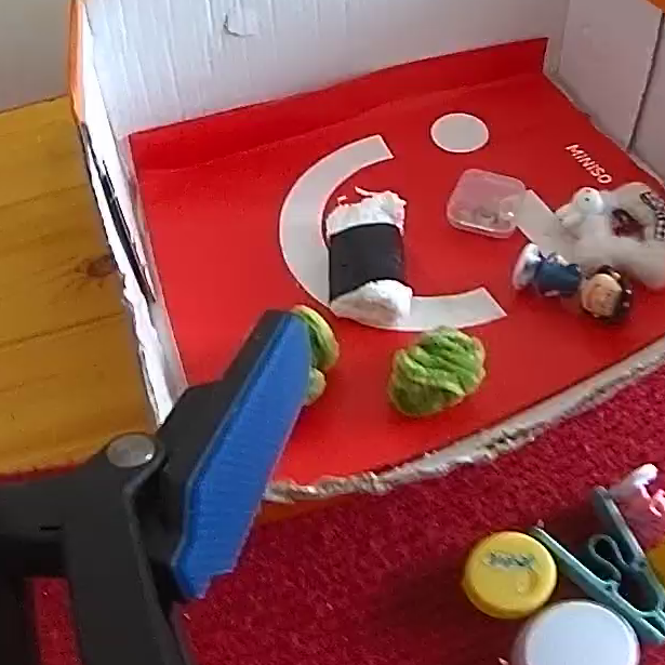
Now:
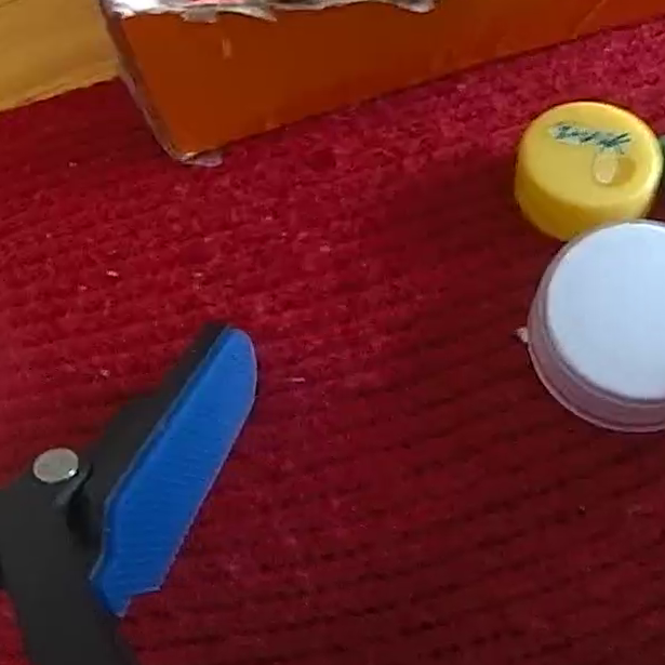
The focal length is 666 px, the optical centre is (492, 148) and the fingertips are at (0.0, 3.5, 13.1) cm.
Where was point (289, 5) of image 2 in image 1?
[300, 496]
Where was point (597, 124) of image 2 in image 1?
[512, 550]
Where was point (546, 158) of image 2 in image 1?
[485, 580]
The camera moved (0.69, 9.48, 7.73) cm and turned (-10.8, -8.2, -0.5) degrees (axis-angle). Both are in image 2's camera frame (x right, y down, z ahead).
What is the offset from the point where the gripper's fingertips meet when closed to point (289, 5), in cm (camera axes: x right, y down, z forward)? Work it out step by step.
In image 1: (300, 496)
Lens distortion: too large to triangulate
Depth by eye: about 11.8 cm
Right of the camera: about -3.8 cm
Down from the camera: about -2.7 cm
From the fingertips = (right, down, depth) - fingertips = (-3.8, -2.7, 11.8) - (0.0, 3.5, 13.1) = (-3.8, -6.2, -1.3) cm
Between the fingers? no
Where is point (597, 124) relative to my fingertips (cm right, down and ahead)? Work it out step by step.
In image 1: (512, 550)
Lens distortion: too large to triangulate
Depth by eye: about 14.4 cm
Right of the camera = (x - centre x) * depth / focal length = (597 - 492) * 14.4 / 666 = 2.3 cm
Down from the camera = (y - centre y) * depth / focal length = (124 - 148) * 14.4 / 666 = -0.5 cm
From the fingertips = (right, down, depth) - fingertips = (2.3, -0.5, 14.4) - (0.0, 3.5, 13.1) = (2.3, -4.0, 1.3) cm
Between the fingers? no
